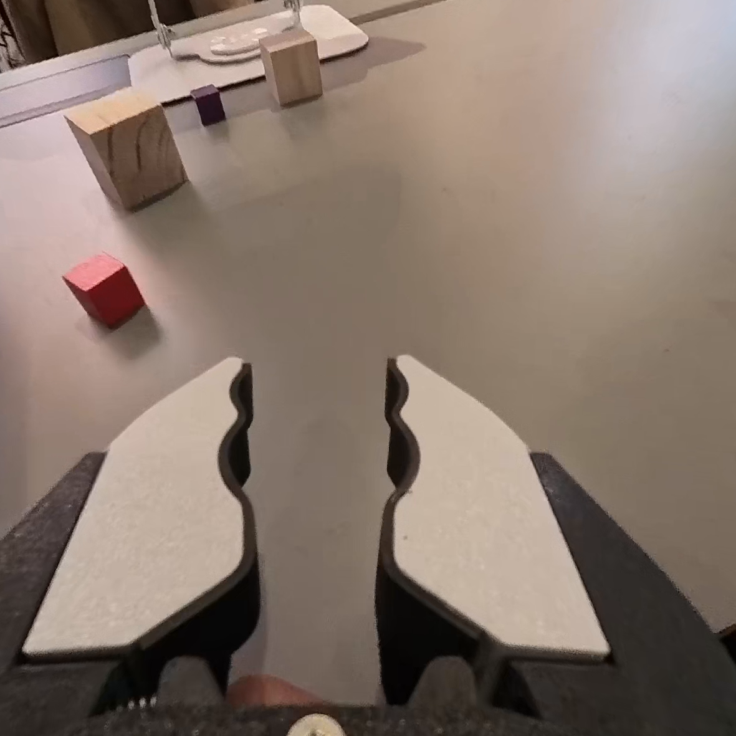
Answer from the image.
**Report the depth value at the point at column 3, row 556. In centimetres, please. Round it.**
Maybe 7cm.

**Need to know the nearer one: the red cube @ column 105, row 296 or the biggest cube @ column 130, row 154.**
That would be the red cube.

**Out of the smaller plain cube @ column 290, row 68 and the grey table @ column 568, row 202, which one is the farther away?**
The farther one is the smaller plain cube.

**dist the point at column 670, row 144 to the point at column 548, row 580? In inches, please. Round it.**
That's roughly 13in.

